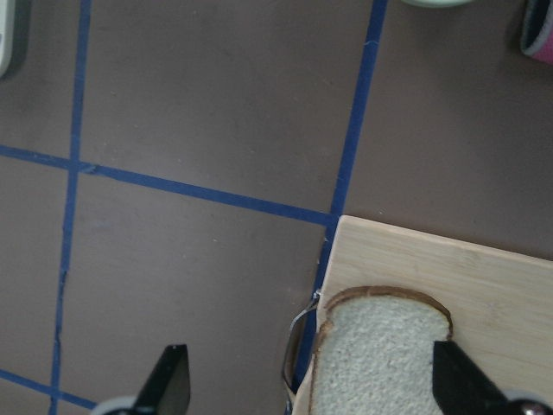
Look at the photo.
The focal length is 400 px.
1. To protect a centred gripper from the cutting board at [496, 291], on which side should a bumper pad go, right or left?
right
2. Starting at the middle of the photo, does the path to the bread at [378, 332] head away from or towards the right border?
towards
